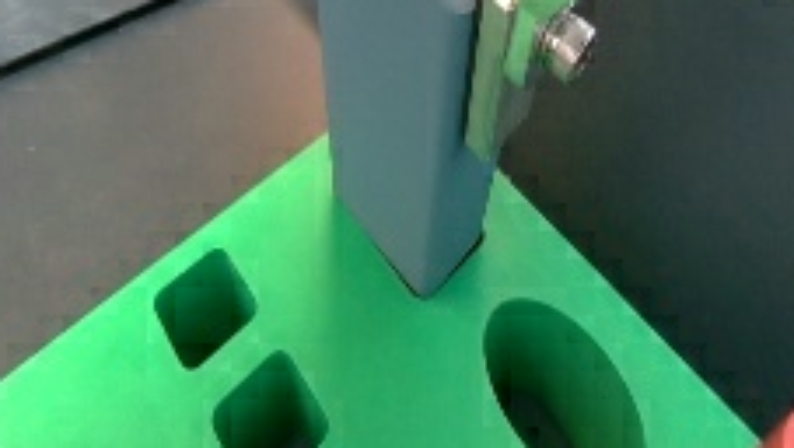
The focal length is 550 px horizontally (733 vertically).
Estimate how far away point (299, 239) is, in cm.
19.7
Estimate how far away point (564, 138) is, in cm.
25.3
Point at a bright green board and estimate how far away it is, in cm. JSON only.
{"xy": [110, 446], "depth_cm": 15.7}
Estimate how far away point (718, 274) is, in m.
0.208
